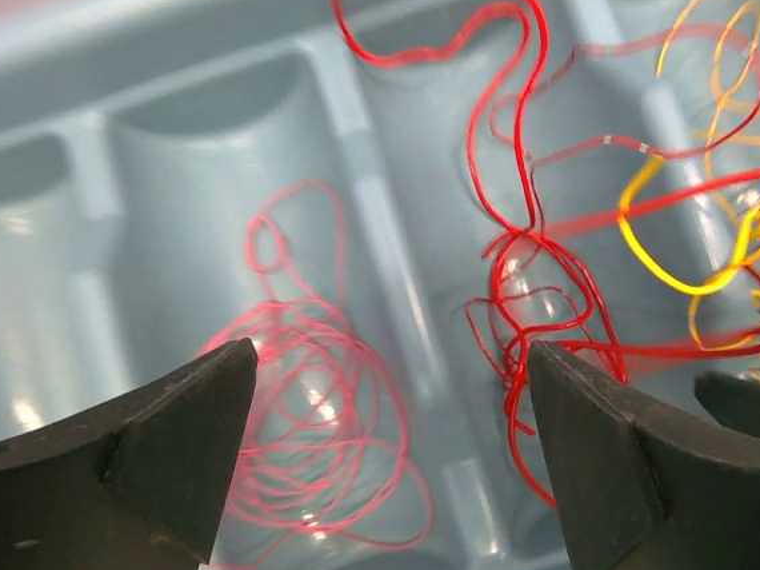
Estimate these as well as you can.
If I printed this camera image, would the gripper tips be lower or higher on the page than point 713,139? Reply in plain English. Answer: The gripper tips are lower in the camera image.
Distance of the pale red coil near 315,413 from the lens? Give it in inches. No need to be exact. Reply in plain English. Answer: I'd estimate 11 inches.
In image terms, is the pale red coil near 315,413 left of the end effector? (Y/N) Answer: Y
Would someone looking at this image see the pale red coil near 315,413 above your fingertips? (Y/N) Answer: N.
